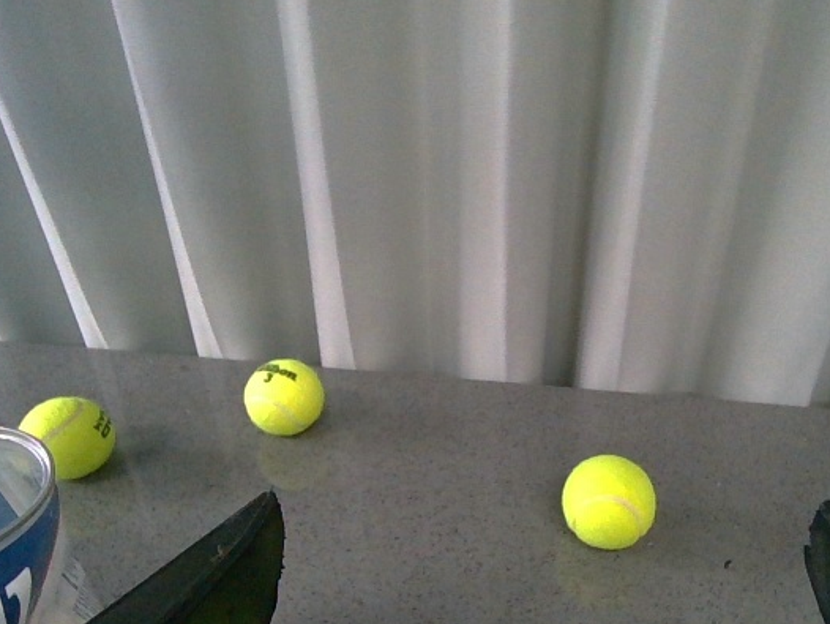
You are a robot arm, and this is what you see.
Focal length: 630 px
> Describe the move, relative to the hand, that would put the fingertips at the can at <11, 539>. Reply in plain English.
In gripper coordinates, the offset from the fingertips to the can at <11, 539> is 6.5 inches to the left, 3.3 inches down and 3.0 inches forward.
